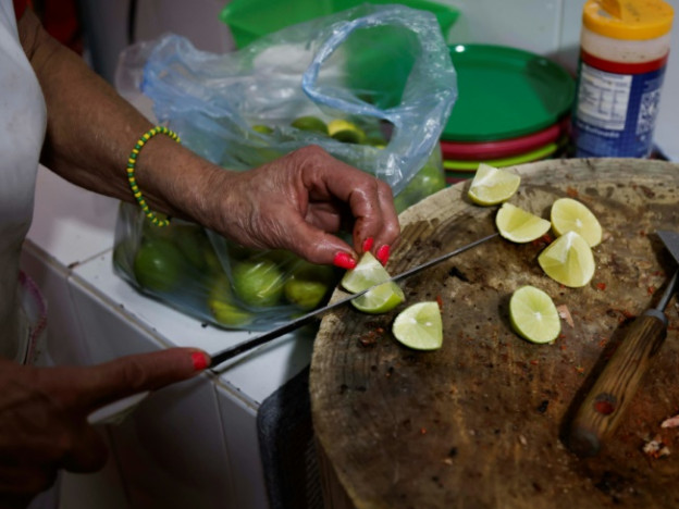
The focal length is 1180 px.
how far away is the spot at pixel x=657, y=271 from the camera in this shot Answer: Its depth is about 96.4 cm.
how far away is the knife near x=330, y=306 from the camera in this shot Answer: Its depth is about 91.3 cm.
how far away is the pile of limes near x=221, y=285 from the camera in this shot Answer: Its depth is about 104.6 cm.
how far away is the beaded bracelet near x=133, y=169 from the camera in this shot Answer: Its depth is about 101.0 cm.
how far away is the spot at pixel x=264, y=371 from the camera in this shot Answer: Its depth is about 103.1 cm.
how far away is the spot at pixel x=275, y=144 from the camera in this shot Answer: Its depth is about 106.5 cm.
